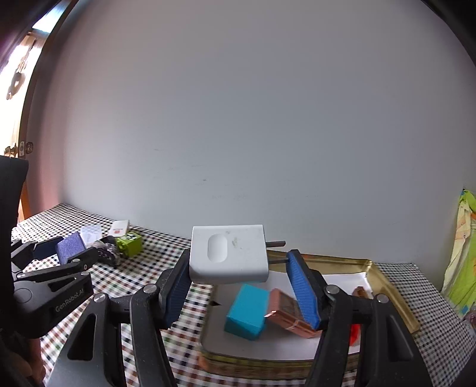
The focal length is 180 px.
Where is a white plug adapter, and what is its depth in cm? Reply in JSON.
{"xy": [229, 256], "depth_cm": 10.3}
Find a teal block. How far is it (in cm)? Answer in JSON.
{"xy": [247, 313], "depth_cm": 17.5}
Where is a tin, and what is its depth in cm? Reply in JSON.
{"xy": [387, 286], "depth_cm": 20.9}
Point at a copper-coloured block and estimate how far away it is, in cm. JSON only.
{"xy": [289, 313], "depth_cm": 17.2}
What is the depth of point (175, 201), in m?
0.38
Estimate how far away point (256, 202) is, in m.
0.35
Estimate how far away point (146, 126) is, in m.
0.34
